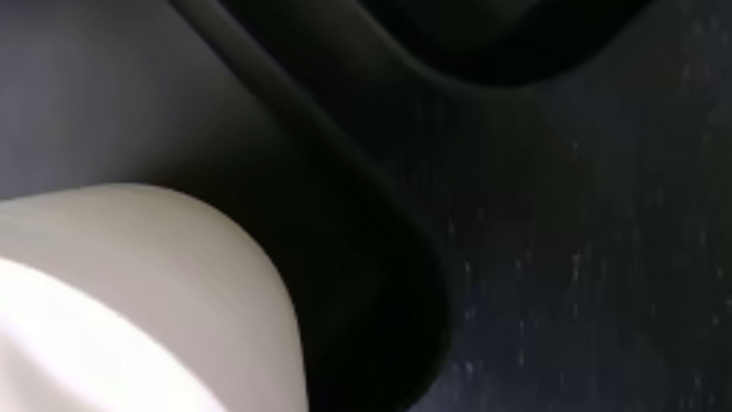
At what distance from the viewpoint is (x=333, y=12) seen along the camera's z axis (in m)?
0.18

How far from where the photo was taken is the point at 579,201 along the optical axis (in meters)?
0.18

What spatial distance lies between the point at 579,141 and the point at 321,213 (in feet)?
0.17

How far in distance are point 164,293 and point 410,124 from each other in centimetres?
9.2

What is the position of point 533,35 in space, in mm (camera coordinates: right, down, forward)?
(31, -32, 179)

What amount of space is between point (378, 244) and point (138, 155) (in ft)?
0.16

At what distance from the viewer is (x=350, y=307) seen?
0.18 meters

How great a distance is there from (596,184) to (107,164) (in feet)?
0.31

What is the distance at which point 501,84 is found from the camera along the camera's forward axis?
0.18m

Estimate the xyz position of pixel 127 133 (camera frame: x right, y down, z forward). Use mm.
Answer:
(-46, -14, 178)

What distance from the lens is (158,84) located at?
0.18 m

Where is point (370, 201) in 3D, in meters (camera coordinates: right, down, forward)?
(0.001, -0.001, 0.181)

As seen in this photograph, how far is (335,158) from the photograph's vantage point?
0.591ft

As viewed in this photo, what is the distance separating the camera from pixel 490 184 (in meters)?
0.18

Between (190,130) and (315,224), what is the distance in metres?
0.03

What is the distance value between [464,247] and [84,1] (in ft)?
0.28

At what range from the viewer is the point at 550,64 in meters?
0.18

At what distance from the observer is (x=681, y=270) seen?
184 mm
